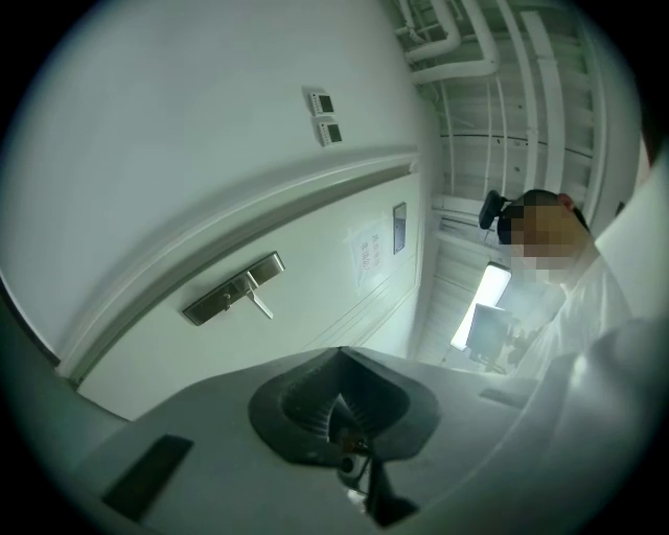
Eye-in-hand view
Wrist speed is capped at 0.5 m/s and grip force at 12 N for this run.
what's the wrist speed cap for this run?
The wrist speed cap is 0.5 m/s.
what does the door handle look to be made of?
Shiny metal
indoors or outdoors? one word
Indoors
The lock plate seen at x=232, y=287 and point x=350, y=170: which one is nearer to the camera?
the lock plate seen at x=232, y=287
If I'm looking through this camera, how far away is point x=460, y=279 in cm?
around 141 cm
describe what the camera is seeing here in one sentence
A fisheye view, tilted sideways, of a closed white door with a metal handle, a person with a blurred face on the right, and a dark gripper-like part at the bottom.
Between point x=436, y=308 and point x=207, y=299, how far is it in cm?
around 214 cm
